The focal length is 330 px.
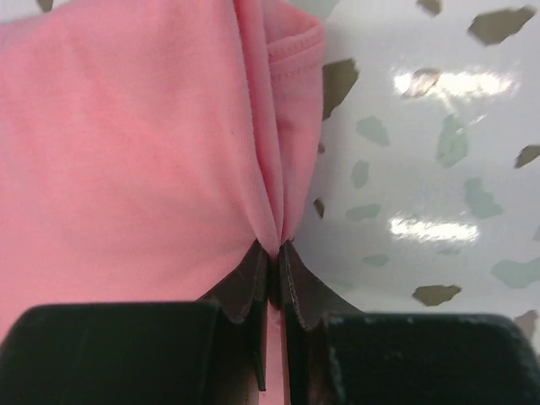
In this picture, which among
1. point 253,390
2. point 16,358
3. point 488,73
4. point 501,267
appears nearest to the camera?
point 16,358

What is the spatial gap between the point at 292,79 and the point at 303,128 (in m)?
0.018

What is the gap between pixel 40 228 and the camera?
165mm

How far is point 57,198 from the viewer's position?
0.510 ft

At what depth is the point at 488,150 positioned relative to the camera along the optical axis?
12.4cm

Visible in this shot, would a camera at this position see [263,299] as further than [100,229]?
No

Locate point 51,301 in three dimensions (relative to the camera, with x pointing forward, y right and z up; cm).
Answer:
(18.1, -12.4, -5.2)

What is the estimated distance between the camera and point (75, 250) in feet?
0.538

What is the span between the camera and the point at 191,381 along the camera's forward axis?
0.030 meters

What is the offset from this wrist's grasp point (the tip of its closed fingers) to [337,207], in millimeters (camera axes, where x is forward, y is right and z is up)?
(-6, 28, 18)

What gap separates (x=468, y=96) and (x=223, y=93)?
91mm

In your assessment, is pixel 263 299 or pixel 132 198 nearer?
pixel 263 299

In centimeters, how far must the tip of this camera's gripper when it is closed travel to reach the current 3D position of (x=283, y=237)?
1.2

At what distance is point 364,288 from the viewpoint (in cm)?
15.3

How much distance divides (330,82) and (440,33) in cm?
4.1

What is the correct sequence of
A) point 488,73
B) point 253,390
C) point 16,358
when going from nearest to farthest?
1. point 16,358
2. point 253,390
3. point 488,73

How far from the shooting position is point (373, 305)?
0.155 metres

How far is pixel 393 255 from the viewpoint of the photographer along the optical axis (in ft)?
0.476

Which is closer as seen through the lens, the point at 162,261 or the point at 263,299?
the point at 263,299

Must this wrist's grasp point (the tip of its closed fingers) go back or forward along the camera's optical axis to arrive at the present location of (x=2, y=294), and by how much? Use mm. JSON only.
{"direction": "forward", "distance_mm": 38}

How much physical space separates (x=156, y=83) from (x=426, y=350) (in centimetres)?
13.4

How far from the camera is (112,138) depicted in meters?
0.141

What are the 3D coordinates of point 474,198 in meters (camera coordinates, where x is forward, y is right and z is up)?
(0.131, 0.079, 0.004)

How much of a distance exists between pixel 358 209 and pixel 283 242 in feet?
0.115

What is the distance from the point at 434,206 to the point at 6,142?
194 millimetres

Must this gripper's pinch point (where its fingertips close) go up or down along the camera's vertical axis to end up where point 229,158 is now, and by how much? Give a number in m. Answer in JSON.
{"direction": "up", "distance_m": 0.038}

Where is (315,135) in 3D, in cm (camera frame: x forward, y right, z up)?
(12.9, 1.5, 2.8)
